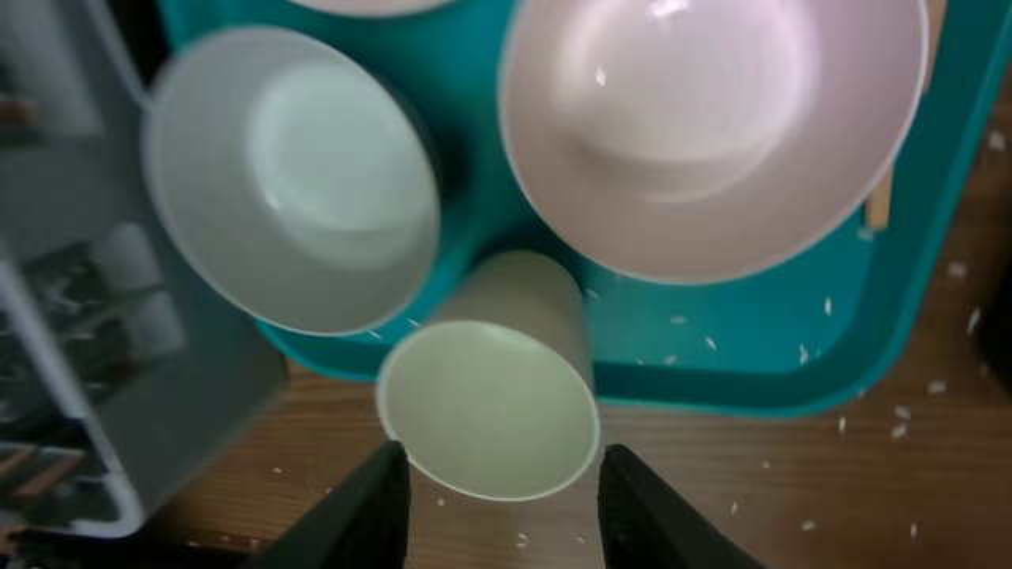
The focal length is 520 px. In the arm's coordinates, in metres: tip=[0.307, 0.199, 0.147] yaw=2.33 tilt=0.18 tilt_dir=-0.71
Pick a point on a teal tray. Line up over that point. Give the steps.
Teal tray: at (430, 52)
Where the gripper would land: (562, 219)
Gap right in the image: about -0.057 m
Gap up in the image: about 0.066 m
Image right, in the arm's axes = (cos(yaw), sin(yaw)) = (cos(2.33), sin(2.33)) = (-0.688, 0.725)
Image up, in the arm's axes = (-sin(yaw), cos(yaw)) = (-0.725, -0.688)
Move = gap right * image right + gap up * image up = -0.057 * (-0.688, 0.725) + 0.066 * (-0.725, -0.688) = (-0.009, -0.087) m
New position = tip + move = (0.307, 0.199) + (-0.009, -0.087) = (0.298, 0.112) m
Distance to move = sqrt((-0.009)^2 + (-0.087)^2) = 0.087 m
Lined up already (within 0.02 m)? 0.087 >= 0.02, so no
